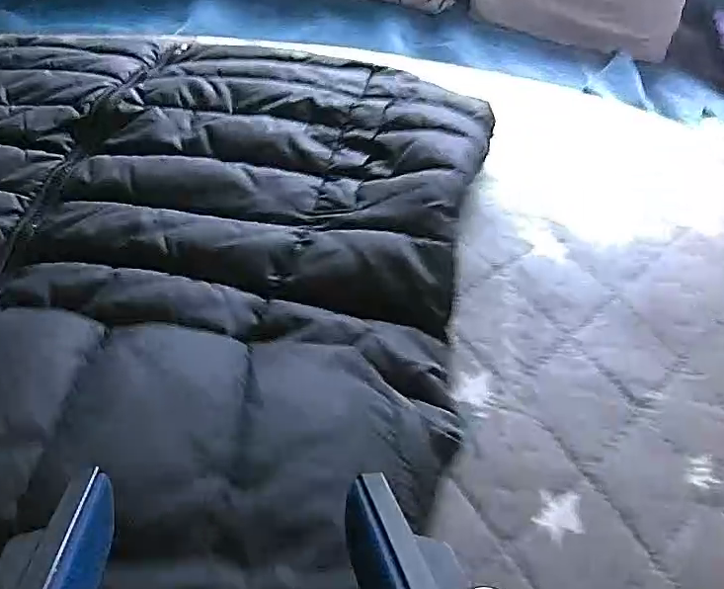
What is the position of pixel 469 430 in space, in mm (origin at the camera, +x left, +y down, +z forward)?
(-51, 61, 270)

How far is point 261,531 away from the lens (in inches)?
6.68

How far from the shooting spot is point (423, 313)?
26.3cm

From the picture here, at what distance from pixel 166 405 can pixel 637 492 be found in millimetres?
216

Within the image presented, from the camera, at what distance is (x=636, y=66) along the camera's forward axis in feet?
4.817

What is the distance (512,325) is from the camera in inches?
12.49

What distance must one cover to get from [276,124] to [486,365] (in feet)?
0.591

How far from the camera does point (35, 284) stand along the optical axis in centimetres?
24.9

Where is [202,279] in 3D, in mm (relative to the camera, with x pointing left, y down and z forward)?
(71, -7, 265)

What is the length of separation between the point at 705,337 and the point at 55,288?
0.364m

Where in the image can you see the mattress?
(668,412)

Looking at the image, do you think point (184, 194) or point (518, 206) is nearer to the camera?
point (184, 194)

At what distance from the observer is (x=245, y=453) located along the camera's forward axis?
7.32 inches

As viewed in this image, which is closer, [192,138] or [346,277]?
[346,277]

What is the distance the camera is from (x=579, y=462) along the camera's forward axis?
0.871 ft

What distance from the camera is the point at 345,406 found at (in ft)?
0.691

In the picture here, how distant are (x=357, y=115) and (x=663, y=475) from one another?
0.263 metres

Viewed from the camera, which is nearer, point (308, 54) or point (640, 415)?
point (640, 415)
